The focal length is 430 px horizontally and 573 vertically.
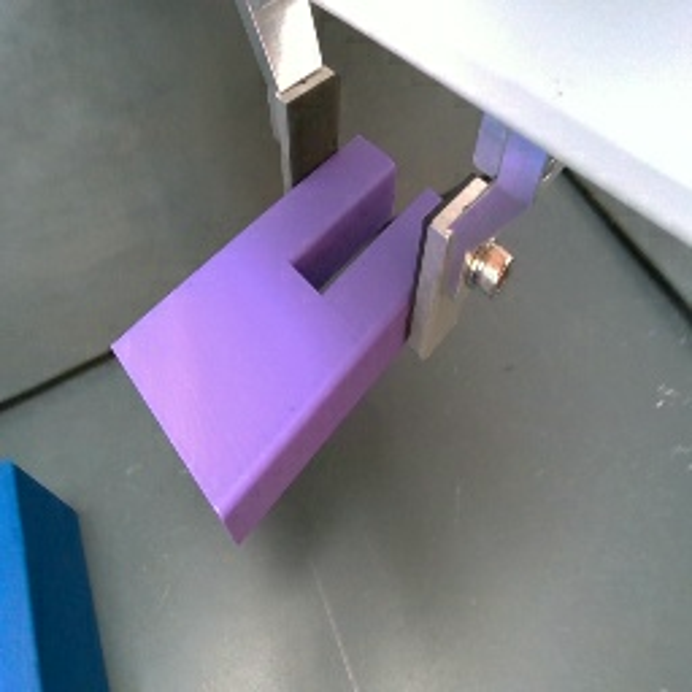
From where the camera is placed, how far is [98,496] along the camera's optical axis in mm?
205

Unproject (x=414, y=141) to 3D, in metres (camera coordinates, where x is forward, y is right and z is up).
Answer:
(0.271, 0.050, 0.100)

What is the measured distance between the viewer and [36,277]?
0.696 feet

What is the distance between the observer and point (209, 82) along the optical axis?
22.4 cm

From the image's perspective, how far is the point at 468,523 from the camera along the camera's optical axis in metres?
0.204

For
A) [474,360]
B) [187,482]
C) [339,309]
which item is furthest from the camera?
[474,360]

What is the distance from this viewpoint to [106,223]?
21.9cm

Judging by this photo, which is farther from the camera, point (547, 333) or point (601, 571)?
point (547, 333)

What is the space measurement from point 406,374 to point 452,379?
0.084 ft

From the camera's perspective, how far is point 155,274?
0.760 feet

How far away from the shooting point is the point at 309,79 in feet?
0.493

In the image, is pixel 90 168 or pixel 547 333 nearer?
pixel 90 168

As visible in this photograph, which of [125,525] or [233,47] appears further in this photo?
[233,47]

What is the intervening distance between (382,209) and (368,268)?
40 mm

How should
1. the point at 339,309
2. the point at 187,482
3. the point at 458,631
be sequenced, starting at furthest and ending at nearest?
1. the point at 187,482
2. the point at 458,631
3. the point at 339,309

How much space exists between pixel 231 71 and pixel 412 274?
5.93 inches

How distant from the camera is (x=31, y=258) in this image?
21.0 cm

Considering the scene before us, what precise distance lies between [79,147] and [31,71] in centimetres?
3.0

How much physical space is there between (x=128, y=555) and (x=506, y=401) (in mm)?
199

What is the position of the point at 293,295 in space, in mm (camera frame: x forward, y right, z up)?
(138, -14, 13)

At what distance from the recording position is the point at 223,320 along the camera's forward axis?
0.133m

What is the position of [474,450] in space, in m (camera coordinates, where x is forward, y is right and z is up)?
(0.219, 0.071, -0.039)

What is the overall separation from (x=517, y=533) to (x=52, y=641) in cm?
19.3
